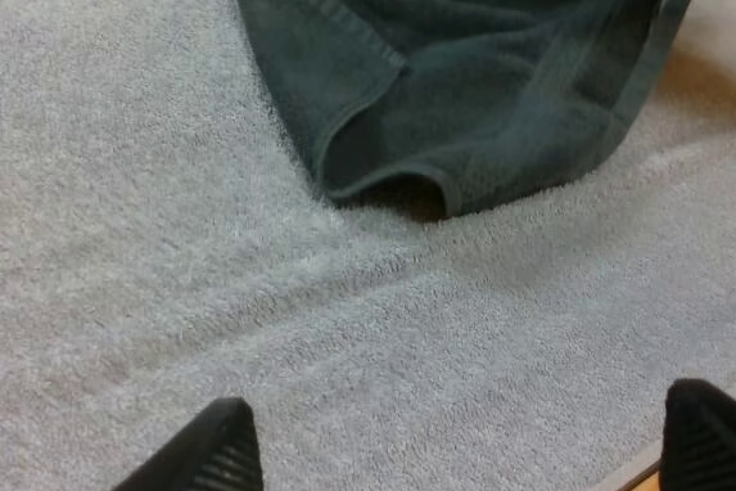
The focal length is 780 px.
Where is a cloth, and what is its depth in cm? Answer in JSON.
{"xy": [483, 63], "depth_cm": 47.0}
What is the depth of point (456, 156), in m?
0.417
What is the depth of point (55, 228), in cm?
33.9
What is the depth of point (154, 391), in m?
0.311
